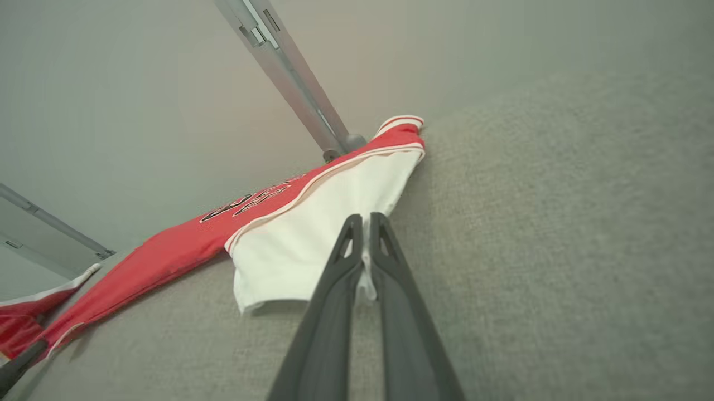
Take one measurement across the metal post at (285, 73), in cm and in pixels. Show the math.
True size ≈ 6.9 cm
Endpoints: (273, 82), (304, 60)
Size in the image = √((304 - 273)² + (82 - 60)²) = 38 px
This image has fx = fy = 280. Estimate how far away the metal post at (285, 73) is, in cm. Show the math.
Distance from the camera = focal length × true size / size in the image = 280 × 6.9 / 38 = 50.8 cm
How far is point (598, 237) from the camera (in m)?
0.109
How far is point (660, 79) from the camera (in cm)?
15.0
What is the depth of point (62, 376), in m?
0.224
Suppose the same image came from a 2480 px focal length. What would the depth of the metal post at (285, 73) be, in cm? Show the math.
Distance from the camera = focal length × true size / size in the image = 2480 × 6.9 / 38 = 450.3 cm
